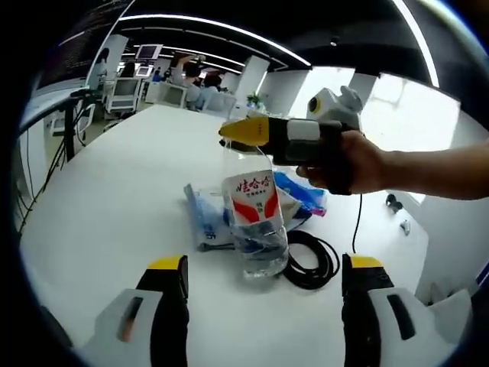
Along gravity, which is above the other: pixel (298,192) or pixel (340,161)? It's pixel (340,161).
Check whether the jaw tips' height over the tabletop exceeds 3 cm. yes
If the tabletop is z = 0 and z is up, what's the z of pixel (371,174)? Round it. Its height is 16 cm.
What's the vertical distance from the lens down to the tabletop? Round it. It's 17 cm up.
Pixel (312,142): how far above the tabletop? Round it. Its height is 16 cm.
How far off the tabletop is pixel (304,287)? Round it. Its height is 0 cm.
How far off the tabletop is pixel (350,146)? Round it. Its height is 18 cm.
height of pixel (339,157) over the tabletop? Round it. Its height is 16 cm.
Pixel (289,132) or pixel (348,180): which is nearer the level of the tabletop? It's pixel (348,180).
